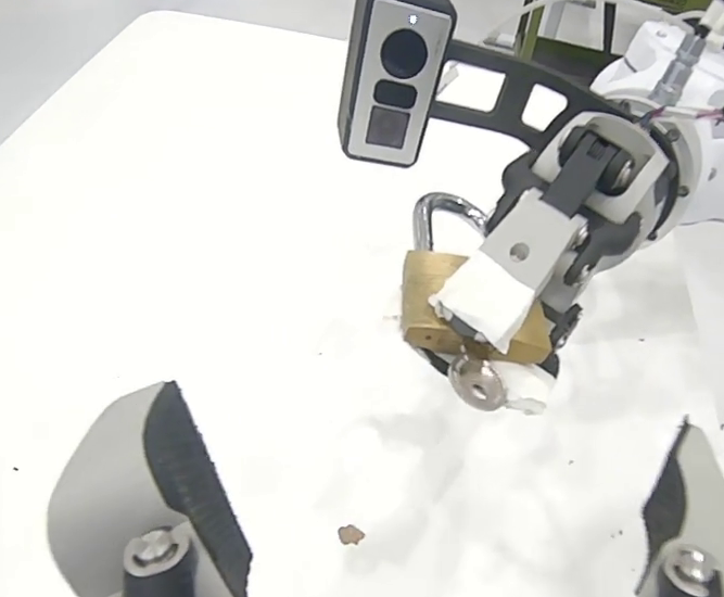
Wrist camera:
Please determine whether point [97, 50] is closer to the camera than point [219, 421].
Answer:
No.
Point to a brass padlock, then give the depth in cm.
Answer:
[429, 293], 15 cm
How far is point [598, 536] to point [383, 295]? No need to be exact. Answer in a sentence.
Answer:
It's about 22 cm.
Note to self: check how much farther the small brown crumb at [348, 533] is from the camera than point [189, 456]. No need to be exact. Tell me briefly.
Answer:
17 cm.
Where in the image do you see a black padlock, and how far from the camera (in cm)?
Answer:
This photo doesn't show any black padlock.
